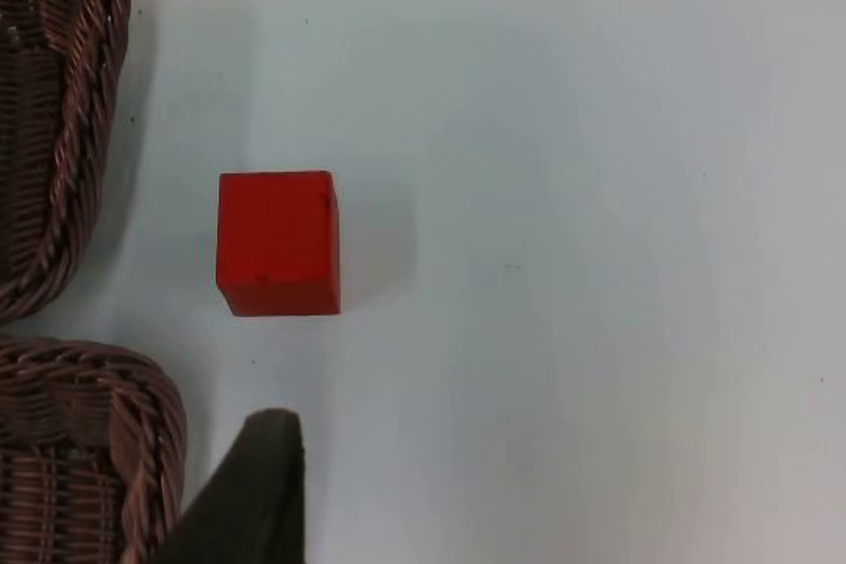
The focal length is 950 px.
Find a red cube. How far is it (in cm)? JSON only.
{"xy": [279, 241], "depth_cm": 39.1}
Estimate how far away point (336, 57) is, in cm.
48.4
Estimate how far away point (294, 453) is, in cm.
10.2
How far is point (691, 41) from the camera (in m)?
0.476
